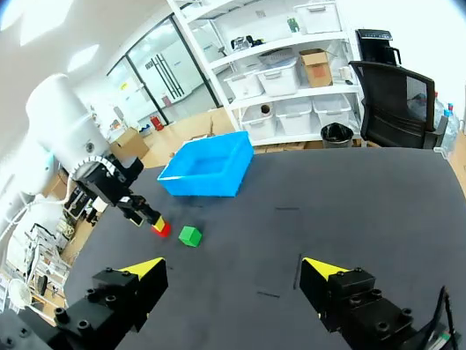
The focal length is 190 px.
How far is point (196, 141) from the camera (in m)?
0.536
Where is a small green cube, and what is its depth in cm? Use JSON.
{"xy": [190, 236], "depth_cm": 34.7}
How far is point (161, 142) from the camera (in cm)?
314.4
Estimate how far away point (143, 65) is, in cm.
289.6
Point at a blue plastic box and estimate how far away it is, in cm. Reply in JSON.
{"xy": [210, 166], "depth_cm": 54.7}
